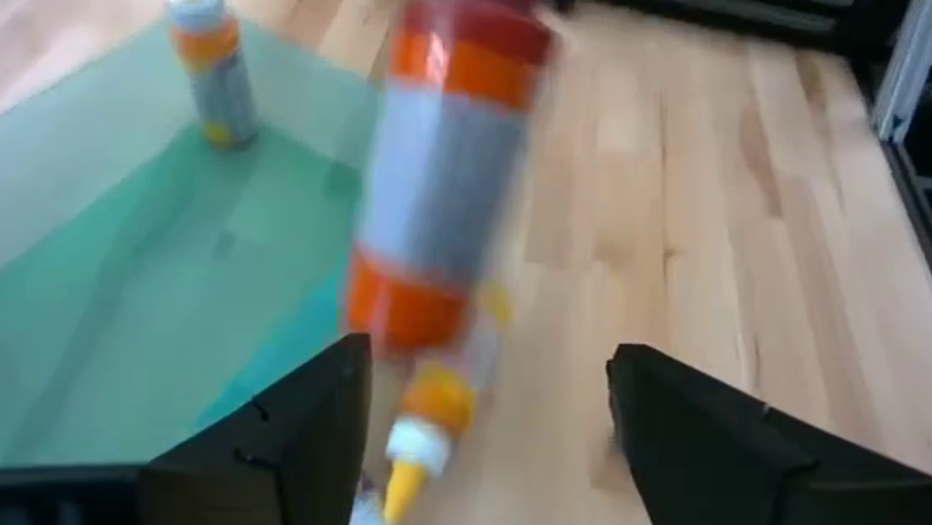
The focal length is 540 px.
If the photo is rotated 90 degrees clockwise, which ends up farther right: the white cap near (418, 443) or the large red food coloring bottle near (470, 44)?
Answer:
the large red food coloring bottle
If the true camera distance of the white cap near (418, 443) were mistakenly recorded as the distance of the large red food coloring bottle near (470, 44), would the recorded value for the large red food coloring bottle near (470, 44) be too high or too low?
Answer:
too high
